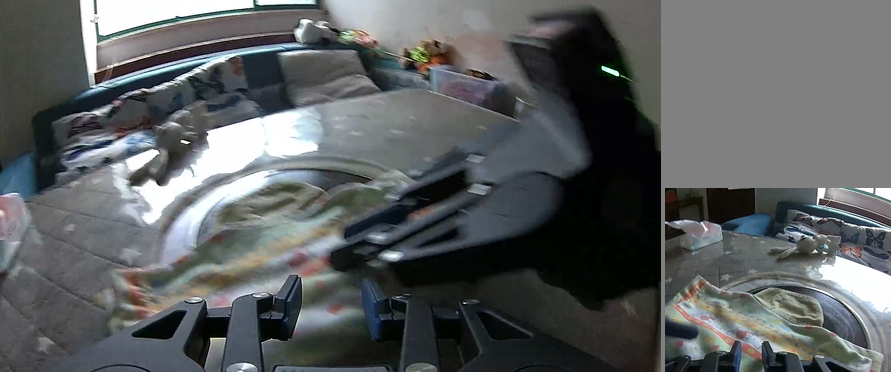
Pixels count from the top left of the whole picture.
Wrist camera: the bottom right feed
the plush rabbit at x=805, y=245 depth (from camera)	46.3 cm
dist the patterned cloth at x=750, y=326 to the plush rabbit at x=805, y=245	32.2 cm
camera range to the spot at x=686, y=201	207.0 cm
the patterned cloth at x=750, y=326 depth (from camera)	20.3 cm
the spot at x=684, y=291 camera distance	24.5 cm
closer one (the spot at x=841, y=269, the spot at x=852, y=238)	the spot at x=841, y=269
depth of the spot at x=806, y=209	166.6 cm
